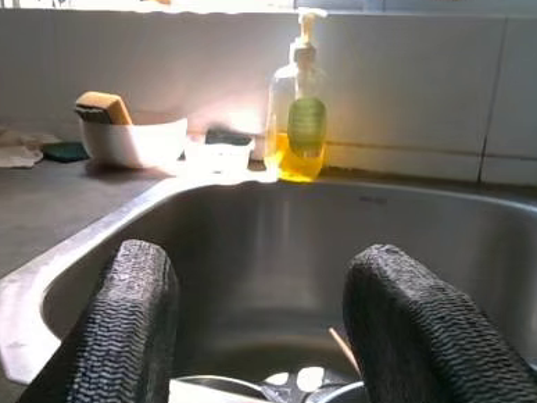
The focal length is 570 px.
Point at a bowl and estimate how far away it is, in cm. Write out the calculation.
Position in the image: (131, 146)
Edge pixels: (83, 143), (183, 143)
Apparent size = 183 - 83 = 100 px
Real size ≈ 12.0 cm
Distance from the camera = focal length * real size / apparent size = 570 * 12.0 / 100 = 68.4 cm
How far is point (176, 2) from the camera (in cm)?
95.6
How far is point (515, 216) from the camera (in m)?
0.58
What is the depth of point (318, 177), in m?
0.68
